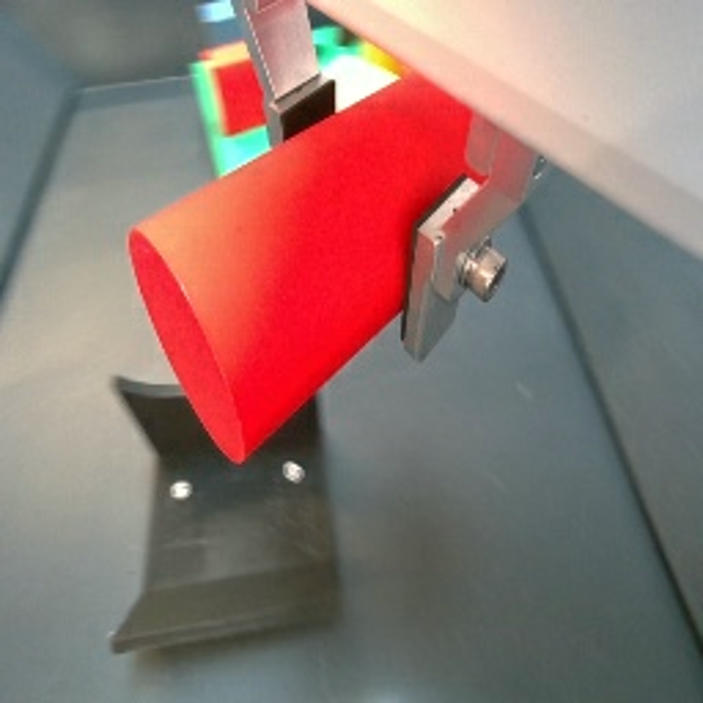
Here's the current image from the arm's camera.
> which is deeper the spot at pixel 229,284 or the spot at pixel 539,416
The spot at pixel 539,416 lies farther out.
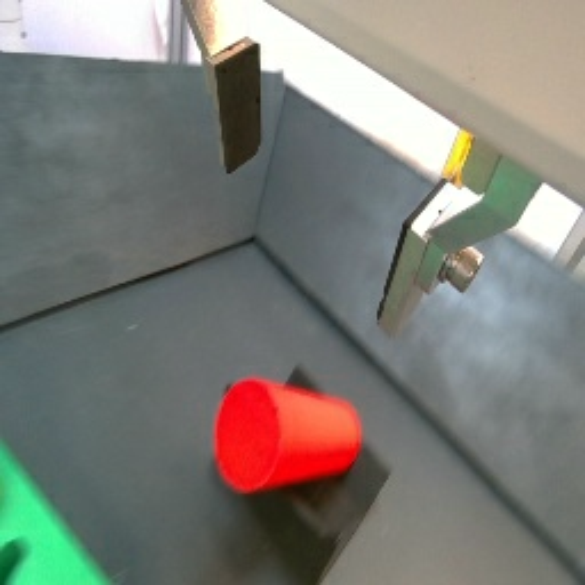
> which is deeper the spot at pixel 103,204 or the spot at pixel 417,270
The spot at pixel 103,204 lies farther out.
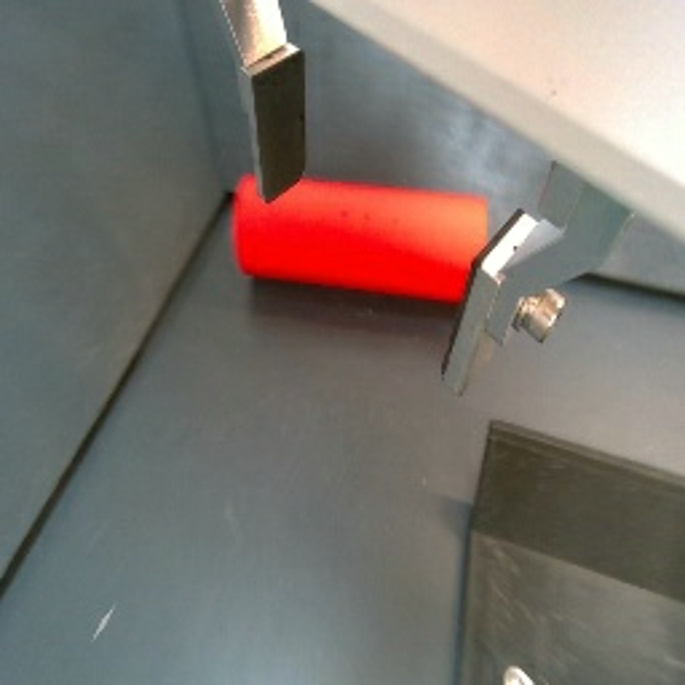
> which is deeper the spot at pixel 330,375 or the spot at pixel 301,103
The spot at pixel 330,375 lies farther out.
